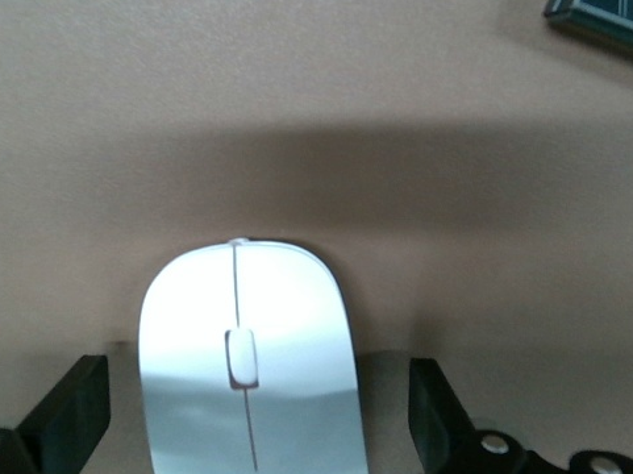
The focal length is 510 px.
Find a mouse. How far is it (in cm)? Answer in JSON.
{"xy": [249, 358], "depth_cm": 13.6}
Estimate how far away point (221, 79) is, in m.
0.136
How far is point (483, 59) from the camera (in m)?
0.132
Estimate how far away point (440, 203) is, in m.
0.140
